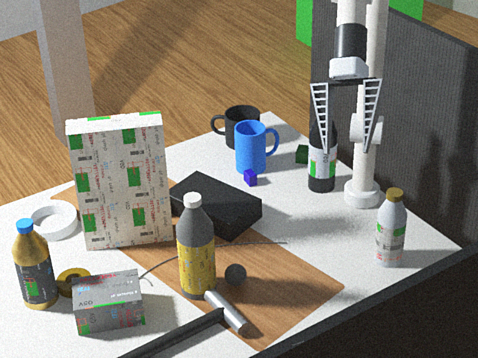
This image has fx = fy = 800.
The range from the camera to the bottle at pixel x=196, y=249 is 1.41 m.
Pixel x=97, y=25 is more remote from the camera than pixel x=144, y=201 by 2.83 m.
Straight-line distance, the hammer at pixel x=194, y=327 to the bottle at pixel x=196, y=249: 0.13 m.
